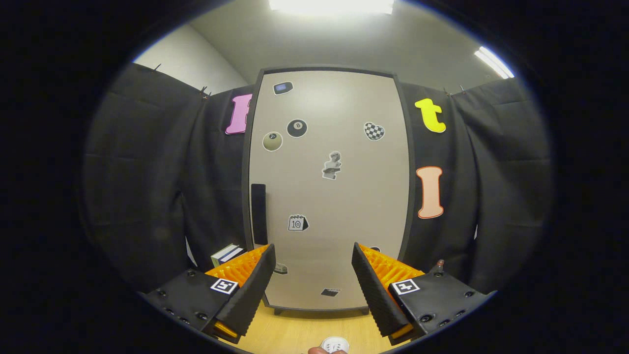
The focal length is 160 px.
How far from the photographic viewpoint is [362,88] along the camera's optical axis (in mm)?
322

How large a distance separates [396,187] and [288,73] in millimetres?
423

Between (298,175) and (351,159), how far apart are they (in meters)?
0.114

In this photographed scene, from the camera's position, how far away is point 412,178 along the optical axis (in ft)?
1.033

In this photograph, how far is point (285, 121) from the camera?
320mm

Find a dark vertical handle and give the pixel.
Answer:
(258, 214)

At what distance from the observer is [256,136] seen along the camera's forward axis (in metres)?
0.319

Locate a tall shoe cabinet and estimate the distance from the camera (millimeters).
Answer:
(328,196), 317 millimeters

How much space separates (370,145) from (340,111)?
0.110 metres

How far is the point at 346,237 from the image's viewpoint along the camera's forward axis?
1.034 ft

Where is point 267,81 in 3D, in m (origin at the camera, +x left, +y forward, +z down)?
(0.138, 0.325, -0.295)

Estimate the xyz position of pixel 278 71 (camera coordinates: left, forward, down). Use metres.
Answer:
(0.111, 0.325, -0.342)

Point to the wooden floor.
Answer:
[295,334]

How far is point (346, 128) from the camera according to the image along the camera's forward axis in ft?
1.048

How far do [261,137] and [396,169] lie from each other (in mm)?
304

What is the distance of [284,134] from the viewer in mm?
319

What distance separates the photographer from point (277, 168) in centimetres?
31.7
